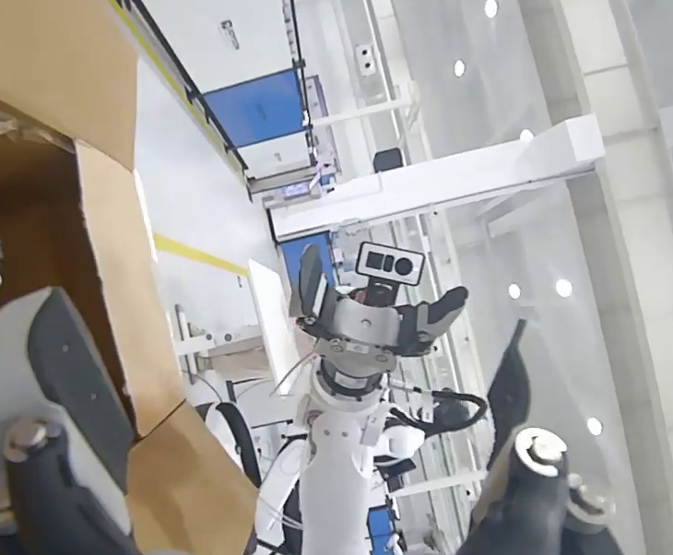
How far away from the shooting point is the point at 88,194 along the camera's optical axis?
315mm

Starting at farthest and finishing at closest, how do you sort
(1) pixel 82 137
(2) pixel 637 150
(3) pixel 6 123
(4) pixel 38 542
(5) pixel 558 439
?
(2) pixel 637 150, (1) pixel 82 137, (3) pixel 6 123, (5) pixel 558 439, (4) pixel 38 542

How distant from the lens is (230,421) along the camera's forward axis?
84.66 inches

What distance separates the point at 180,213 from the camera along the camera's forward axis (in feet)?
10.496

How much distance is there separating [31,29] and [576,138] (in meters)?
4.871

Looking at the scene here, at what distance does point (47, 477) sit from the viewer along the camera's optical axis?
0.211 ft

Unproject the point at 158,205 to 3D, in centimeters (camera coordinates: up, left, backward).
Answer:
(47.9, 116.3, -281.5)

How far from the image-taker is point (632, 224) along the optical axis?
13.938 feet

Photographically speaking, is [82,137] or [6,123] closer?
[6,123]

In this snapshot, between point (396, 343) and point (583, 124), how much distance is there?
4.765 metres

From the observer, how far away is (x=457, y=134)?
19.978 ft

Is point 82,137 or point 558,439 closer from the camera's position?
point 558,439

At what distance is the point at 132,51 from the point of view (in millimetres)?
404

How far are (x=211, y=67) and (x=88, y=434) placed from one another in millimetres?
4103

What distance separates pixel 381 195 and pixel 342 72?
1.856 metres

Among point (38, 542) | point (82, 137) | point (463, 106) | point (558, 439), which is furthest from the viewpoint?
point (463, 106)

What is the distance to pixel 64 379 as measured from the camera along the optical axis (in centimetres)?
8.3

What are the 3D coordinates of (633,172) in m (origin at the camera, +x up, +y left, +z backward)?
(0.954, -2.709, -4.230)

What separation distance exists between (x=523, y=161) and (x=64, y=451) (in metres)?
5.371

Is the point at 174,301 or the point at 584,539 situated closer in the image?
the point at 584,539

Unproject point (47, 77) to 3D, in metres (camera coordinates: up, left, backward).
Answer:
(0.135, 0.194, -0.280)

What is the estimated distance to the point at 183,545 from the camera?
0.266m

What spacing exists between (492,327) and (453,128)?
2.792m
